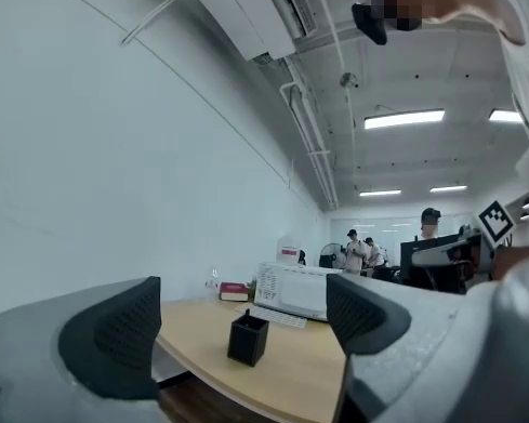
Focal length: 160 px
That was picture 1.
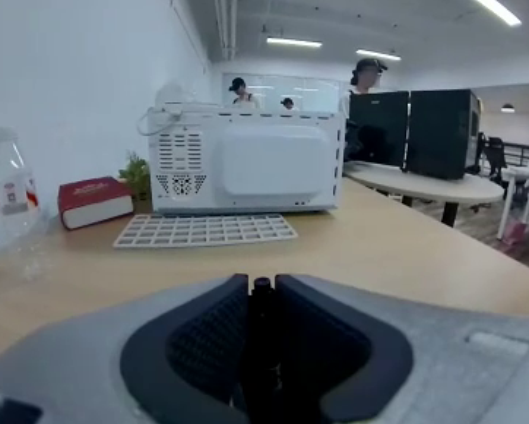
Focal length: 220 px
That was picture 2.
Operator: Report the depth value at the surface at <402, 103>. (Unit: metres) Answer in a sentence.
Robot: From where the picture was taken, the surface at <402, 103> is about 1.09 m away.
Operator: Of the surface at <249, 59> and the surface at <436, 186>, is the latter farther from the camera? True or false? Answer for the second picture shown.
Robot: false
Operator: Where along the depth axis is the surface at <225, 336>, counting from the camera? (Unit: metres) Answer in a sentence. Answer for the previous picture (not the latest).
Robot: From the look of it, the surface at <225, 336> is 0.51 m from the camera.
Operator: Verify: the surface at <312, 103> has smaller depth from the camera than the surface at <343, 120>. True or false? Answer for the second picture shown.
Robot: false
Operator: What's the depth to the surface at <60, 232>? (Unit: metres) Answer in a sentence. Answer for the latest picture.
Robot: The surface at <60, 232> lies at roughly 0.39 m from the camera.
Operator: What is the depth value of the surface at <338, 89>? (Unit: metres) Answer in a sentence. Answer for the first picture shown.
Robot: The estimated depth of the surface at <338, 89> from the camera is 2.30 m.
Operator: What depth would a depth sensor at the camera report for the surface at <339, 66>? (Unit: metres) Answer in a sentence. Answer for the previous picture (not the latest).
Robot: The picture puts the surface at <339, 66> at a depth of 1.86 m.
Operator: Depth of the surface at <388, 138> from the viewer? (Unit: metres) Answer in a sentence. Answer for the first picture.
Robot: The range from the camera to the surface at <388, 138> is 3.33 m.
